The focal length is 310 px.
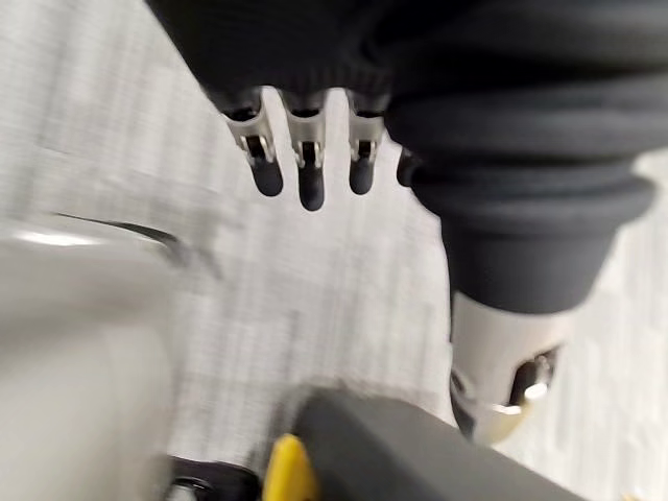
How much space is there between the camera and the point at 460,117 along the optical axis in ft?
0.232

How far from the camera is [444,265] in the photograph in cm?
72.4

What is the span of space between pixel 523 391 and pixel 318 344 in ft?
1.711

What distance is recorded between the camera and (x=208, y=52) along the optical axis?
0.212 ft

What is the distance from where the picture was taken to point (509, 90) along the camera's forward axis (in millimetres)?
69

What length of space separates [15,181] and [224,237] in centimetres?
27.7

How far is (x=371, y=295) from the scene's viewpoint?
25.32 inches

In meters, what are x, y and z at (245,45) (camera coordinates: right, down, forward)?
(-0.020, -0.043, 0.063)

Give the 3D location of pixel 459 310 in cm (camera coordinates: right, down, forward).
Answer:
(3.6, 1.6, 10.0)

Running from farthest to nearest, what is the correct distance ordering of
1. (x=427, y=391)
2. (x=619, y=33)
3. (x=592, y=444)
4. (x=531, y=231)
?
(x=592, y=444)
(x=427, y=391)
(x=531, y=231)
(x=619, y=33)

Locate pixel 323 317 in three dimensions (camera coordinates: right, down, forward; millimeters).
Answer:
(-40, 110, 599)

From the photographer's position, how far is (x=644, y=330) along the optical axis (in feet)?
3.496

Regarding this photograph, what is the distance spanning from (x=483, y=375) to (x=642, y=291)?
1.371 meters

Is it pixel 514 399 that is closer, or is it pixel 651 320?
pixel 514 399

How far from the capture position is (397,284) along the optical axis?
0.670m

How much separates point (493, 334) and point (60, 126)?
0.608 meters

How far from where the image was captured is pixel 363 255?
0.640 metres

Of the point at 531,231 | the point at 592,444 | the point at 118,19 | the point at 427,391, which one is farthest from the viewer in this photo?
the point at 592,444

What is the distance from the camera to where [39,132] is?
43.8 centimetres

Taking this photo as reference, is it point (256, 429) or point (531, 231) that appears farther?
point (256, 429)

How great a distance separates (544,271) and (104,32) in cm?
66.0

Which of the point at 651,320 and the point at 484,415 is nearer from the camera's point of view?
the point at 484,415
